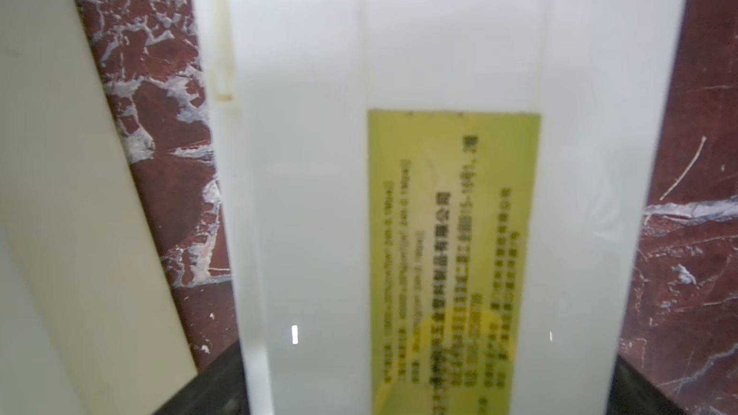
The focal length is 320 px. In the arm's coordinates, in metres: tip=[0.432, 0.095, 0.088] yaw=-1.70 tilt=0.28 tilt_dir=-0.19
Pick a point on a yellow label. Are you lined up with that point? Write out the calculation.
Yellow label: pixel (451, 164)
Spot straight below the gripper: (416, 245)
Error right in the image ~ 0.005 m
Error up in the image ~ 0.058 m
Image right, in the arm's axes = (cos(yaw), sin(yaw)) = (cos(-1.70), sin(-1.70)) = (-0.129, -0.992)
Image up, in the arm's axes = (-sin(yaw), cos(yaw)) = (0.992, -0.129)
Move = error right * image right + error up * image up = 0.005 * (-0.129, -0.992) + 0.058 * (0.992, -0.129) = (0.057, -0.012) m
New position = tip + move = (0.432, 0.095) + (0.057, -0.012) = (0.489, 0.083) m
Distance to move = sqrt(0.057**2 + (-0.012)**2) = 0.058 m
Lined up (within 0.02 m)? 0.058 >= 0.02, so no
